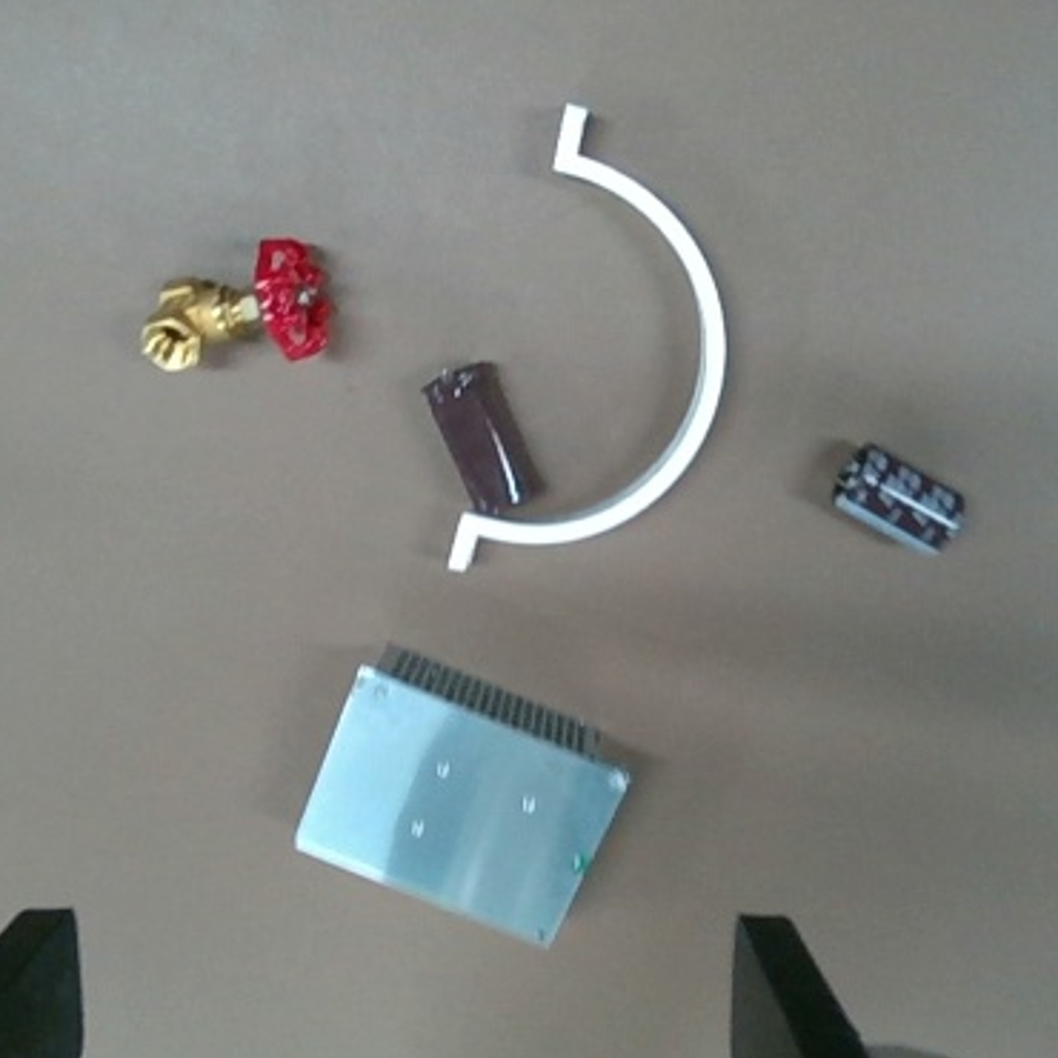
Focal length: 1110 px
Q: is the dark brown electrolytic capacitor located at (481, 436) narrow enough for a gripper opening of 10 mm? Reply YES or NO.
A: NO
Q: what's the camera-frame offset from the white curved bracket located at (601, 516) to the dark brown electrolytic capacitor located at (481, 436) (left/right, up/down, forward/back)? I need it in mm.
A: 52 left, then 34 up, then 3 back
